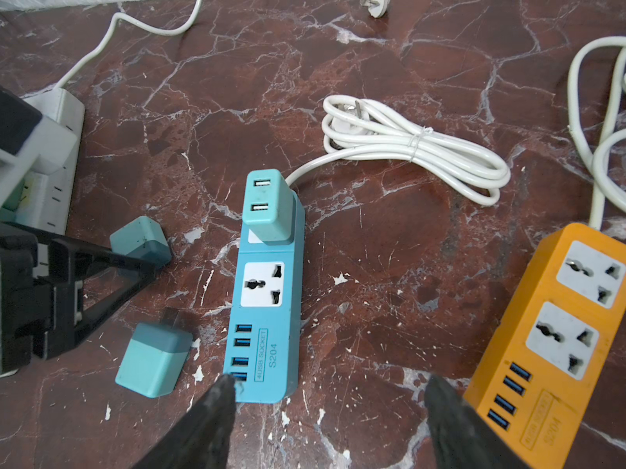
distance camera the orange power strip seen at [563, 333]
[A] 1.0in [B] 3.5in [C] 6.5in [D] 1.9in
[C] 6.5in
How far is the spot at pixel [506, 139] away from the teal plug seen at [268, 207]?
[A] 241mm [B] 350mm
[A] 241mm
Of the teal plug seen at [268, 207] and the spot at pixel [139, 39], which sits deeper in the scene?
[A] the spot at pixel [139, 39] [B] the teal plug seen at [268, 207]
[A] the spot at pixel [139, 39]
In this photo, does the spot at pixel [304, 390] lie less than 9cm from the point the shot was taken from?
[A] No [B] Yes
[A] No
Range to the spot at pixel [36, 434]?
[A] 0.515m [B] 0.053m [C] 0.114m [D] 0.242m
[D] 0.242m
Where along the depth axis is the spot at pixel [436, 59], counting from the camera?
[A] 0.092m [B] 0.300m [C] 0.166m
[B] 0.300m
